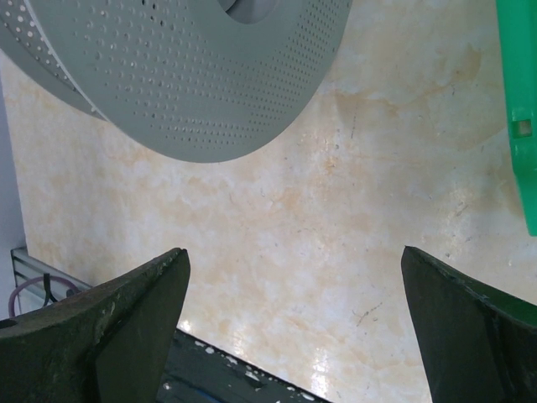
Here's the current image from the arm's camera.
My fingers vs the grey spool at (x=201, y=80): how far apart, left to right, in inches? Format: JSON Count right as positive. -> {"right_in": -1.6}
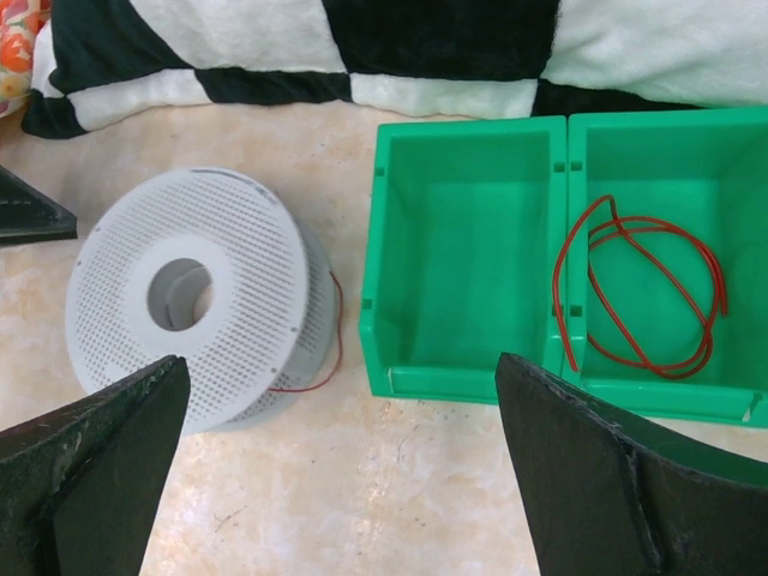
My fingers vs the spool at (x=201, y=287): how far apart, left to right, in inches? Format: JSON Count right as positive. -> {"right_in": -4.6}
